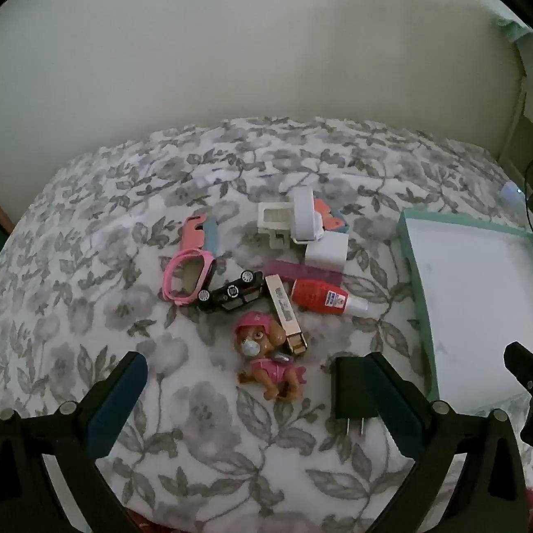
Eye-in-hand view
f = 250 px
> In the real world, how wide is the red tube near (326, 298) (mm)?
28 mm wide.
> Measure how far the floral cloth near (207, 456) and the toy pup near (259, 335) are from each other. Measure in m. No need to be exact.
It comes to 0.12 m.
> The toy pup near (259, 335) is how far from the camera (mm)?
206 mm, roughly.
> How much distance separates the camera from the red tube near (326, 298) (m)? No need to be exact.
The depth is 0.23 m.
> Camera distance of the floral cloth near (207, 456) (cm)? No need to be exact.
Its depth is about 18 cm.
